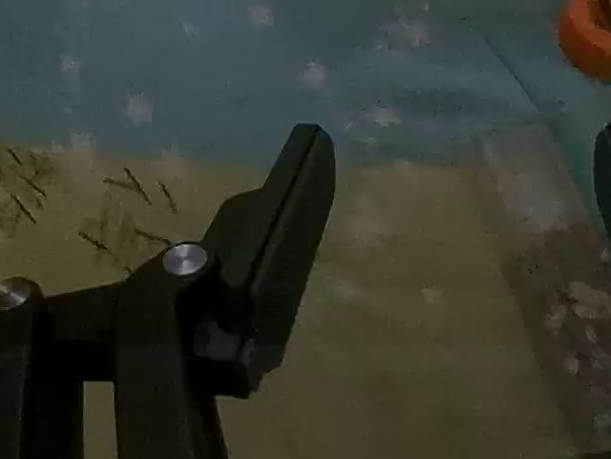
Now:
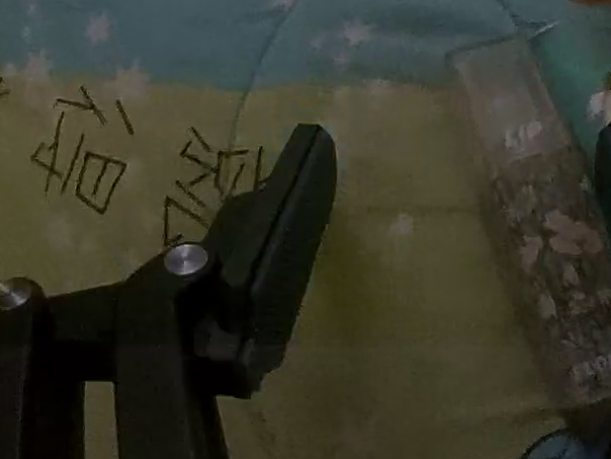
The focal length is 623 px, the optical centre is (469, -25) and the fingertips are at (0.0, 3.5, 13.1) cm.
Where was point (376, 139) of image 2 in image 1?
[405, 217]
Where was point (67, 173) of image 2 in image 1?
[116, 249]
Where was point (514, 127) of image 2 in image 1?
[537, 203]
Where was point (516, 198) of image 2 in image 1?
[542, 269]
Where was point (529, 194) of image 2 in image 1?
[554, 265]
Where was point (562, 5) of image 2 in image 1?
[579, 84]
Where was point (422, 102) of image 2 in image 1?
[449, 181]
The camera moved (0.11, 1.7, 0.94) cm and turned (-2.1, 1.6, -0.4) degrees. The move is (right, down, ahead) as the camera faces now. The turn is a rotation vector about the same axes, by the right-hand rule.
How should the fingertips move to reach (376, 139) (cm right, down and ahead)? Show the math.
Same point in image 1: (405, 217)
Lens distortion: too large to triangulate
Depth: about 13.8 cm
Right of the camera = (x - centre x) * depth / focal length = (376 - 469) * 13.8 / 623 = -2.1 cm
Down from the camera = (y - centre y) * depth / focal length = (139 - (-25)) * 13.8 / 623 = 3.6 cm
Offset = (right, down, depth) - fingertips = (-2.1, 3.6, 13.8) - (0.0, 3.5, 13.1) = (-2.1, 0.1, 0.7) cm
Is that point where the fingertips would close? maybe
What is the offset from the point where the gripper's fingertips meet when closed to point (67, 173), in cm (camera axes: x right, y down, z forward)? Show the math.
Same point in image 1: (116, 249)
Lens distortion: too large to triangulate
Depth: about 11.6 cm
Right of the camera: about -9.2 cm
Down from the camera: about 4.5 cm
Offset = (right, down, depth) - fingertips = (-9.2, 4.5, 11.6) - (0.0, 3.5, 13.1) = (-9.2, 1.0, -1.5) cm
Is that point where the fingertips would close? no
